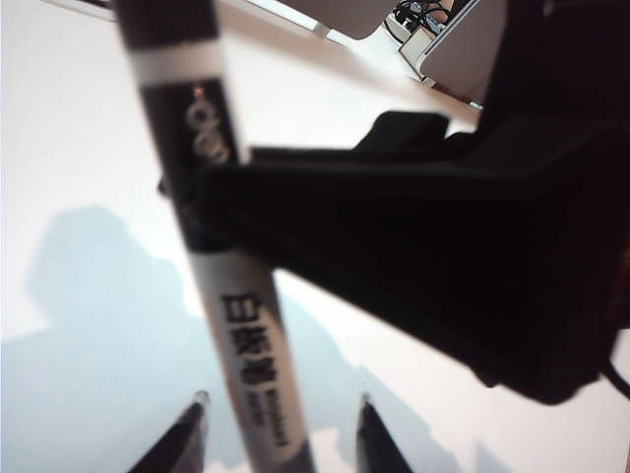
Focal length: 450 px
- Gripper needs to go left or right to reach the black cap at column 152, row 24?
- Left
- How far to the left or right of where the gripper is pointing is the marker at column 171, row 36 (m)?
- 0.012 m left
